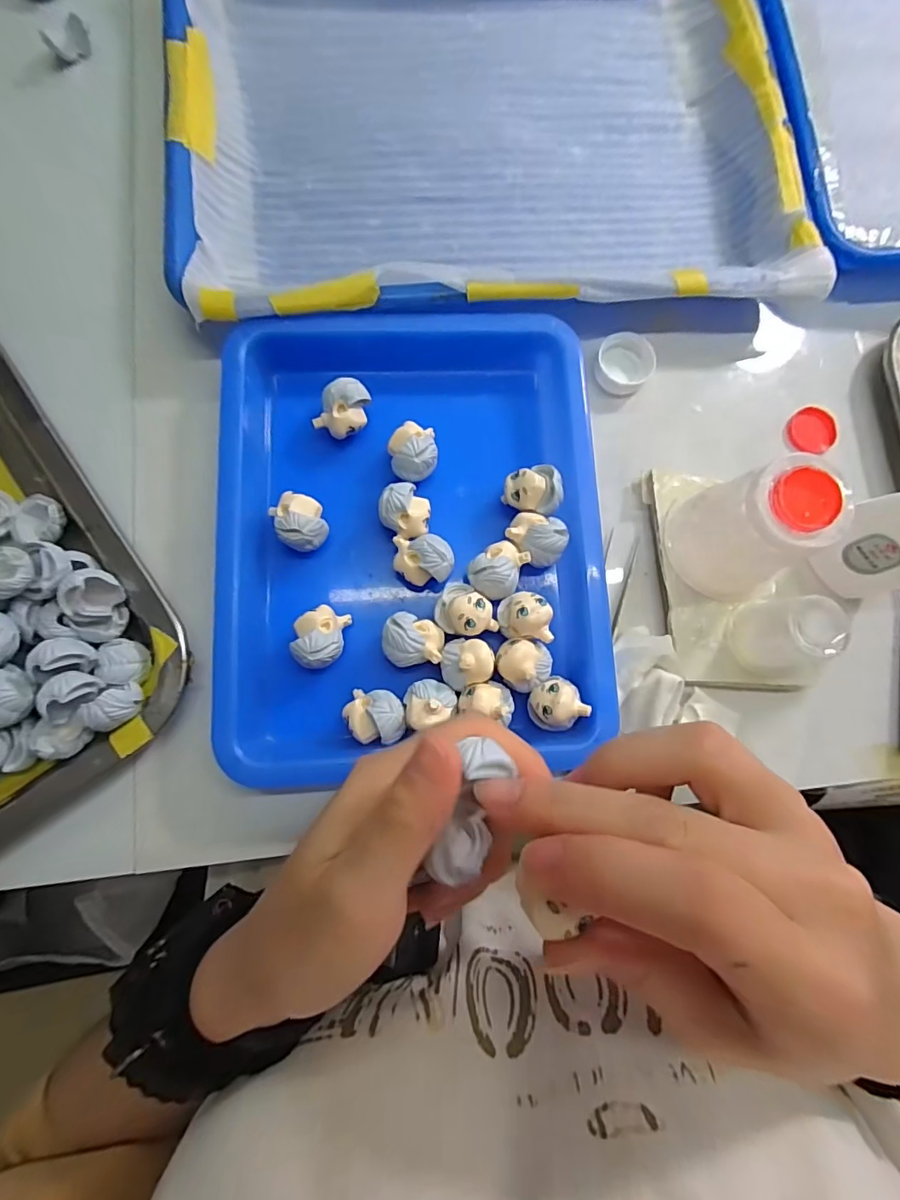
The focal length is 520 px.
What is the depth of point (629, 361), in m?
0.273
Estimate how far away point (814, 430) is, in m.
0.279
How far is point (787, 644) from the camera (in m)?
0.220
